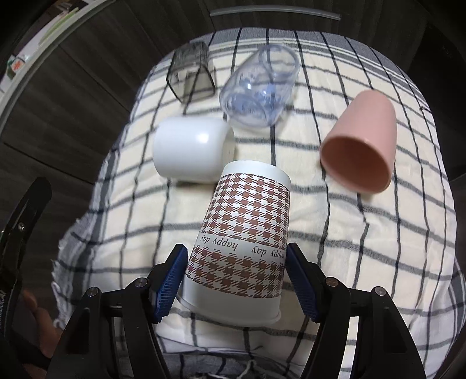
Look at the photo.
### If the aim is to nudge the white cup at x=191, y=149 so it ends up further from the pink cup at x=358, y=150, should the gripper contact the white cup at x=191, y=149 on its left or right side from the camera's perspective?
right

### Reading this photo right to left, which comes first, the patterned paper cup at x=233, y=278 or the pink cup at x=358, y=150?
the pink cup

